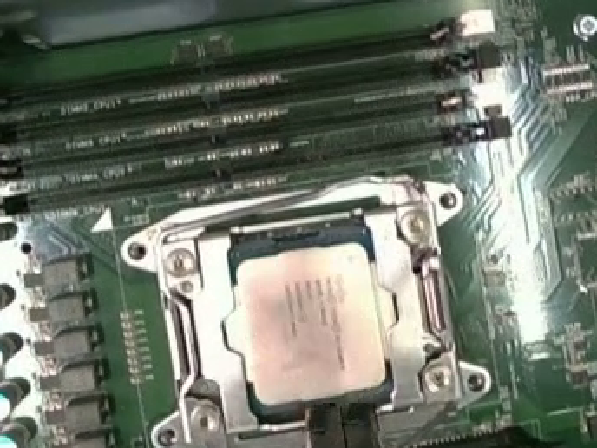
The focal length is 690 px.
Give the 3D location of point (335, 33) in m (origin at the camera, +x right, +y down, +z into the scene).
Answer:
(0.011, -0.058, 0.205)

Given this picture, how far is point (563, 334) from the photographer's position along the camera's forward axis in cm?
21.7

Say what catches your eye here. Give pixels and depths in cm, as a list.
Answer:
- cpu (313,325): 20.4 cm
- metal-framed socket (183,318): 20.5 cm

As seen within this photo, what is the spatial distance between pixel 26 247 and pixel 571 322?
0.551 ft

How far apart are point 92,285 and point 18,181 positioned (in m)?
0.038

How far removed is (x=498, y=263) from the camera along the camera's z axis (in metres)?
0.214

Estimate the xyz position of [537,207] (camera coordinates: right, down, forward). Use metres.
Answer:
(0.074, -0.005, 0.214)

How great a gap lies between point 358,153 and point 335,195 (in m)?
0.014

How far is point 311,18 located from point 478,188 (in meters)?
0.073

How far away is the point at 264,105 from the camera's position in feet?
0.672

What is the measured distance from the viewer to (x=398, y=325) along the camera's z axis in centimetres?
20.6

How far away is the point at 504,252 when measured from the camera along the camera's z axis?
214 millimetres

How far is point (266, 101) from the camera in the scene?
20.4cm

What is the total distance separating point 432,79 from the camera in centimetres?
20.5

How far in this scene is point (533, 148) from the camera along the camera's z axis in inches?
8.37
